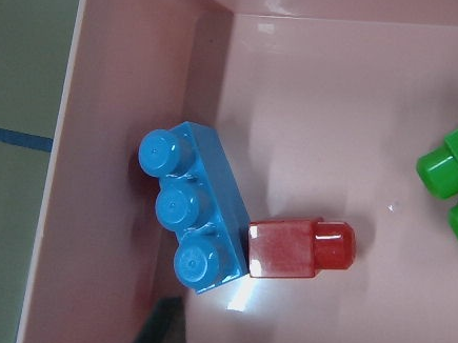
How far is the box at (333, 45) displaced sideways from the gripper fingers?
right 1.2 cm

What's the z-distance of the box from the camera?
approximately 31.0 cm

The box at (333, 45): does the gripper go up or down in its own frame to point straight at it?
up

